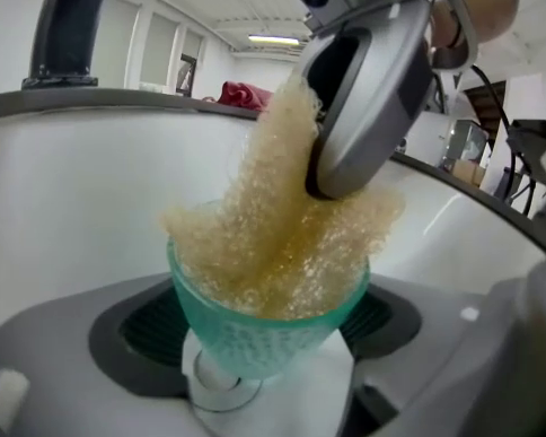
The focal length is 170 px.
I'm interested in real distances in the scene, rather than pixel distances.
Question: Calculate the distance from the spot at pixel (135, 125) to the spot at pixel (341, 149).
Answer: roughly 126 mm

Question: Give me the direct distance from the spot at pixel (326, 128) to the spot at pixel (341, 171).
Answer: roughly 23 mm

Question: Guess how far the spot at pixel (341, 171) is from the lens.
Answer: roughly 80 mm

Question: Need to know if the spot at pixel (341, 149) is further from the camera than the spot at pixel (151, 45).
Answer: no

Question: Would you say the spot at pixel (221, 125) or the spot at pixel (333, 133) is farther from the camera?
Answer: the spot at pixel (221, 125)

